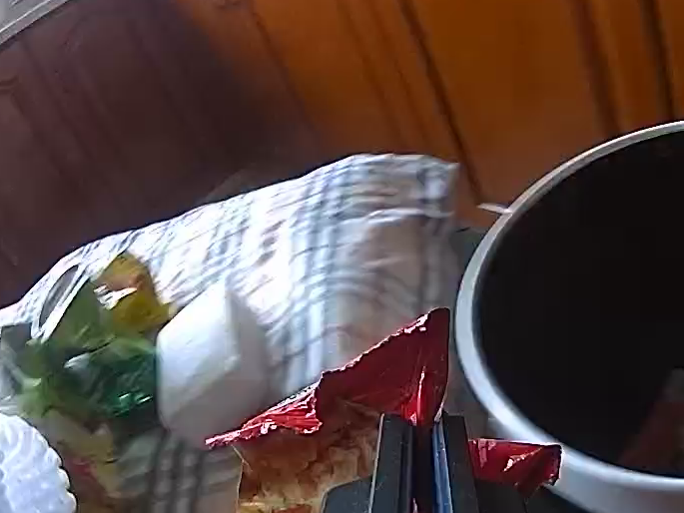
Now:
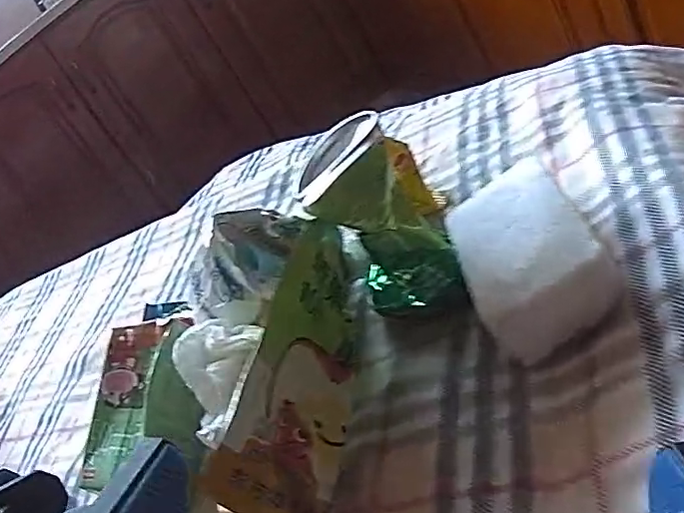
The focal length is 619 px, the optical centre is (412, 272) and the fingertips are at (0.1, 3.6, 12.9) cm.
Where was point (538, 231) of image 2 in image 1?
[206, 346]
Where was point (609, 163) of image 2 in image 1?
[293, 280]
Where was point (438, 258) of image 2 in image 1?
[149, 365]
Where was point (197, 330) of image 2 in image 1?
out of view
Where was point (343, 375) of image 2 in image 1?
[90, 454]
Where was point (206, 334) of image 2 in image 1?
out of view
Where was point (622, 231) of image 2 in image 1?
[283, 341]
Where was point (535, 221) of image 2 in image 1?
[207, 337]
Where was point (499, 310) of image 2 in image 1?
[173, 410]
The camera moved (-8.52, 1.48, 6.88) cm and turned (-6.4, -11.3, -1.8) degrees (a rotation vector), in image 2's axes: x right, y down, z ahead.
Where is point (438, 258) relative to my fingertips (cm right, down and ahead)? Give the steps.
Same point in image 1: (149, 365)
Lens distortion: too large to triangulate
Estimated depth: about 24.6 cm
Right of the camera = (x - centre x) * depth / focal length = (438 - 412) * 24.6 / 619 = 1.0 cm
Down from the camera = (y - centre y) * depth / focal length = (258 - 272) * 24.6 / 619 = -0.6 cm
From the fingertips = (right, down, depth) - fingertips = (1.0, -0.6, 24.6) - (0.1, 3.6, 12.9) = (0.9, -4.2, 11.7) cm
Would the fingertips close on that exact spot? no
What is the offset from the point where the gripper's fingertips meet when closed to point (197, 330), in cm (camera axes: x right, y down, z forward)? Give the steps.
Same point in image 1: out of view, so can't triangulate
Estimated depth: about 24.4 cm
Right of the camera: about -8.9 cm
Down from the camera: about 2.4 cm
From the fingertips = (right, down, depth) - fingertips = (-8.9, 2.4, 24.4) - (0.1, 3.6, 12.9) = (-9.0, -1.2, 11.5) cm
Would the fingertips close on that exact spot? no
